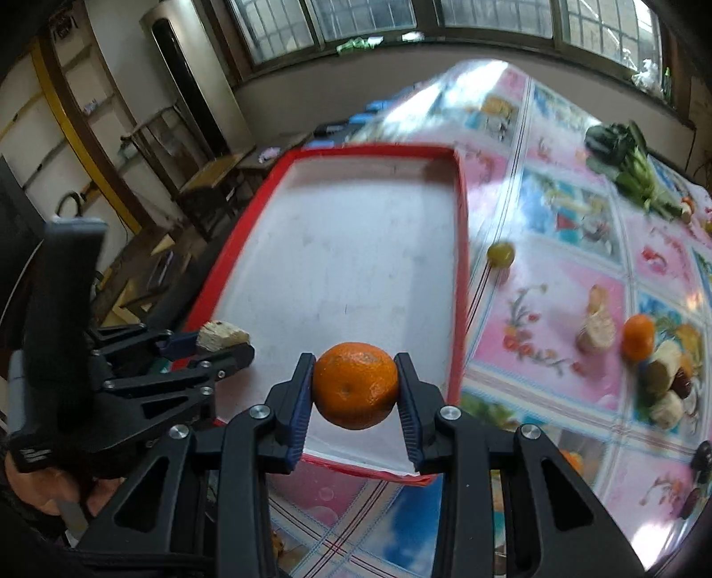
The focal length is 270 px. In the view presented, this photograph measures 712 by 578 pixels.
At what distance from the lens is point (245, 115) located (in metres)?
1.552

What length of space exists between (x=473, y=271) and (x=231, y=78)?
2.066 meters

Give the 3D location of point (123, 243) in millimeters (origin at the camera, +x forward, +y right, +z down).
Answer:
(1402, -1612, -347)

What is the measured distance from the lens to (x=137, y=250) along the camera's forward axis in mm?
1320

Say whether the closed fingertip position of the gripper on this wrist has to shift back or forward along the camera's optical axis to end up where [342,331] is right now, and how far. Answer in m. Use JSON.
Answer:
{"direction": "forward", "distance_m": 0.070}

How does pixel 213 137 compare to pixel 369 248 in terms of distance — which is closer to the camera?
pixel 369 248

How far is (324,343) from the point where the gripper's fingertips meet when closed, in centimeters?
7.1

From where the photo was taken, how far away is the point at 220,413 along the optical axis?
0.589 feet

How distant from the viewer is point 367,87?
1.118m

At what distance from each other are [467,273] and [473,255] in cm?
5.3

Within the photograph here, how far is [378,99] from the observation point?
1.151 m

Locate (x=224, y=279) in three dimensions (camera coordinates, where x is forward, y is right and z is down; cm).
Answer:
(23.9, -12.2, -1.3)

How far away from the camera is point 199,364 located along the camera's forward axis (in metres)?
0.140

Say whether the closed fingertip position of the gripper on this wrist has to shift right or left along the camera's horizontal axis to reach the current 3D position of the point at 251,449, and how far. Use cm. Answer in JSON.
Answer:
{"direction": "left", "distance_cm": 2.8}

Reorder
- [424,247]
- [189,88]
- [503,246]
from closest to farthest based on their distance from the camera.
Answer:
[503,246] < [424,247] < [189,88]

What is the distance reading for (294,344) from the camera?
0.201m

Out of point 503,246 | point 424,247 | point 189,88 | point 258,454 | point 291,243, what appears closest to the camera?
point 258,454

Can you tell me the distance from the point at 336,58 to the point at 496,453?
1.613 meters

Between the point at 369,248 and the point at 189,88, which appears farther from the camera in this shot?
the point at 189,88

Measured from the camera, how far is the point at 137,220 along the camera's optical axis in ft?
4.601

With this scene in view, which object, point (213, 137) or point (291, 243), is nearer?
point (291, 243)

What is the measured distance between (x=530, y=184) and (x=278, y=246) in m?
0.294

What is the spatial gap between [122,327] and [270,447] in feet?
0.556

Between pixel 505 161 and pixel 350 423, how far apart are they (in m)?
0.341

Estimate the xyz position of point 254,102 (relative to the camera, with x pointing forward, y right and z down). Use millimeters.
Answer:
(1443, -672, -1297)

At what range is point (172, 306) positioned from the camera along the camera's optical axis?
0.265m

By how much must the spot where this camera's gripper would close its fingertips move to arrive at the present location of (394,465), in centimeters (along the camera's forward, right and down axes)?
(1.0, 2.3, 6.6)
